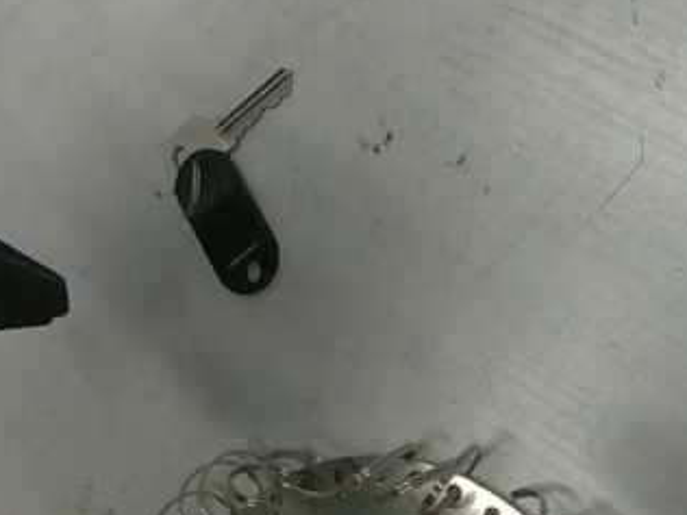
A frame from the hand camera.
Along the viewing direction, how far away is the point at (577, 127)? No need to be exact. Approx. 8 inches.
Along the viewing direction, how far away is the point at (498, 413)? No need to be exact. Approx. 8 inches.
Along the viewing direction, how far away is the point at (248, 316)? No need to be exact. Approx. 10 inches.
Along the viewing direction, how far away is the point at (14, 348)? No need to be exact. Approx. 12 inches.
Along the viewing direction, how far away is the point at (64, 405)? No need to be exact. Approx. 12 inches.
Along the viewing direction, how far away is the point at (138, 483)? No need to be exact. Approx. 11 inches.
